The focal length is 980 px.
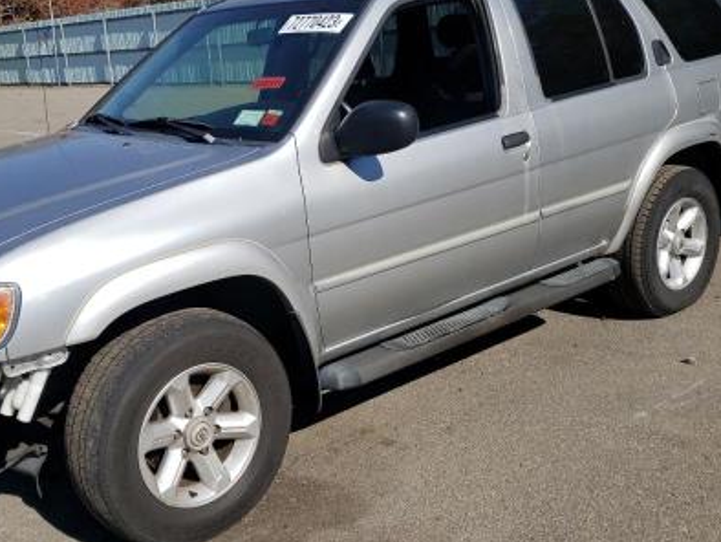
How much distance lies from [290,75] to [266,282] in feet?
2.83

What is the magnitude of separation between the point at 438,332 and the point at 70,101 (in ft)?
64.6

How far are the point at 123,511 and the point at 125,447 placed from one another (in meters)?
0.22

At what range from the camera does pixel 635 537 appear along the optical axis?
328 cm

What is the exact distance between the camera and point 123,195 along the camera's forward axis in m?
3.18

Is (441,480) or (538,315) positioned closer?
(441,480)

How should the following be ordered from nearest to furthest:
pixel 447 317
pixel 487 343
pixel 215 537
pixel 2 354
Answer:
pixel 2 354 → pixel 215 537 → pixel 447 317 → pixel 487 343

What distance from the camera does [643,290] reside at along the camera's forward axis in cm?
504

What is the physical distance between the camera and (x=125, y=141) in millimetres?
3884

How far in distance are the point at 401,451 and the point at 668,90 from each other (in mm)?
2313

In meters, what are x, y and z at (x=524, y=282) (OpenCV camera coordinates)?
(0.73, 0.05, 4.50)

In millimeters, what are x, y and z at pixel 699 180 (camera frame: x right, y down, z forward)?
(1734, -468, 5211)

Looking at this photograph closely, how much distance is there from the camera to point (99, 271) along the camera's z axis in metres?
2.96

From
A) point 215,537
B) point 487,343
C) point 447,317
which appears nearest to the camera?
point 215,537

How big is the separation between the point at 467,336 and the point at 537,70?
121 centimetres

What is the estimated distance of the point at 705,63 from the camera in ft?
17.1

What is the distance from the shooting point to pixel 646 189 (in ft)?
16.2

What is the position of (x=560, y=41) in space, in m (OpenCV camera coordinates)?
(0.90, -1.04, 4.50)

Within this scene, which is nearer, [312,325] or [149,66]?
[312,325]

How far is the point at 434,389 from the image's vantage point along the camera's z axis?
4563 mm

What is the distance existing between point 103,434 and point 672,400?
98.0 inches

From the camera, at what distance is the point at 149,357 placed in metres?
3.03

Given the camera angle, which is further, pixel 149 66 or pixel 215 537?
pixel 149 66
